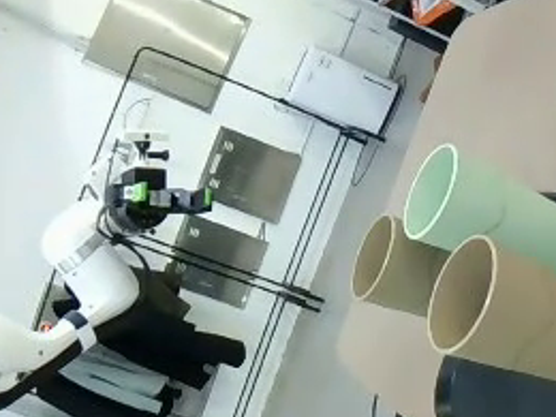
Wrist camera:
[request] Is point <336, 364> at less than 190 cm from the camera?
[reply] no
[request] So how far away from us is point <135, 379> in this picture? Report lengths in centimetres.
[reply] 425.5 cm
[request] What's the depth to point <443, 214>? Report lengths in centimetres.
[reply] 60.0 cm
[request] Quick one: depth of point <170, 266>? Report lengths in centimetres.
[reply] 453.8 cm
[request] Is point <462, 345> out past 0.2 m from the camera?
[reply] yes
